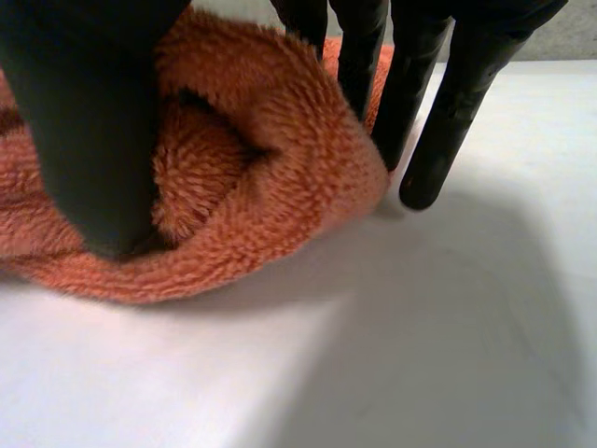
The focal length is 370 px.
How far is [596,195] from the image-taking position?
25.8 cm
